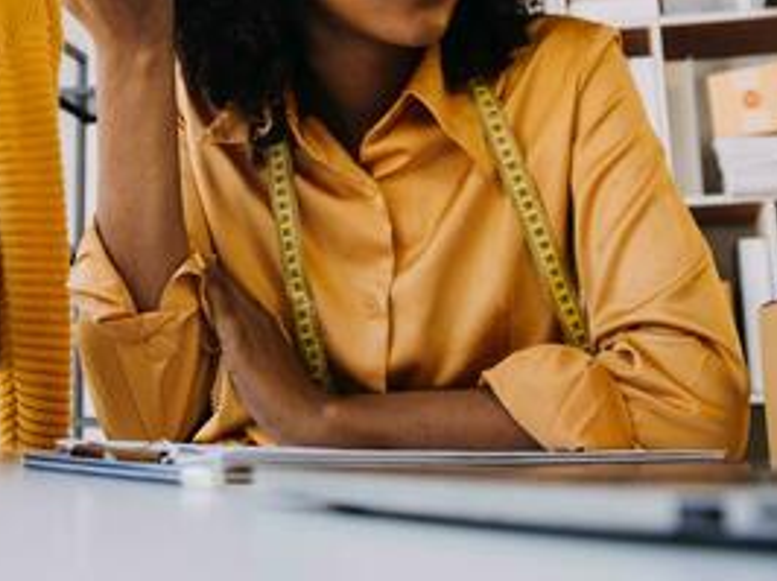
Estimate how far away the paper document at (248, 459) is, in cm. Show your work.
Edges: (40, 450), (723, 459)
Real size ~ 31.3 cm
Size in the image = sqrt((723 - 40)**2 + (459 - 450)**2) = 683 px
Focal length ~ 960 px
Depth = focal length * real size / size in the image = 960 * 31.3 / 683 = 44.0 cm
